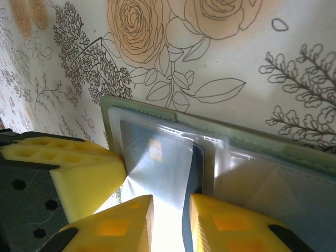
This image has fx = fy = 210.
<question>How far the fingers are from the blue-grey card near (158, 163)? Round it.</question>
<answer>About 2 cm</answer>
